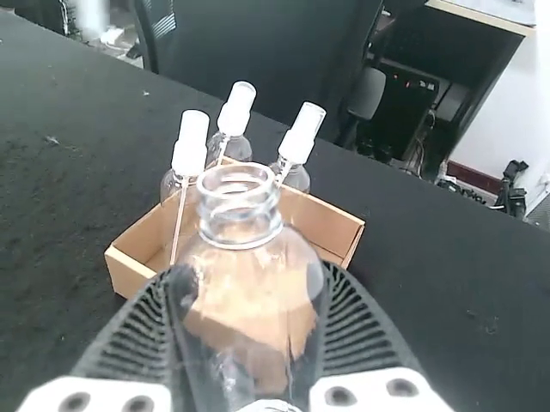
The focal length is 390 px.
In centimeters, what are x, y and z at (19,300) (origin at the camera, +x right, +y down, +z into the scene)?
(-18.3, 7.2, 28.5)

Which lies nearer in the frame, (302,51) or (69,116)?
(69,116)

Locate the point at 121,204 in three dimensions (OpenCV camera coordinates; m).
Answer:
(-0.137, 0.002, 0.361)

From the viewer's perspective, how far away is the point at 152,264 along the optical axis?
319mm

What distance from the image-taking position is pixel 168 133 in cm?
44.5

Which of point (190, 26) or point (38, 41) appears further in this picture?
point (190, 26)

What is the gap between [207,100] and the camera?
50.3 cm

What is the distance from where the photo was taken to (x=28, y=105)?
0.440 meters

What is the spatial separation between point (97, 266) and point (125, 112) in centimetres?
21.7

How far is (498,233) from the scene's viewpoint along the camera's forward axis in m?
0.414

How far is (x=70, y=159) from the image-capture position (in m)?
0.392

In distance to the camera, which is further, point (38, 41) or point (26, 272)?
point (38, 41)

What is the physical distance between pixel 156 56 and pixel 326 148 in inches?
16.85

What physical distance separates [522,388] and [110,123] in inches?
18.17

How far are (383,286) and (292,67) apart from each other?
457 millimetres

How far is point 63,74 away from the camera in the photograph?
493 millimetres

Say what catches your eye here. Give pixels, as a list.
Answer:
- clear round open-necked bottle [240,227]

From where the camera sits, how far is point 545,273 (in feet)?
1.257
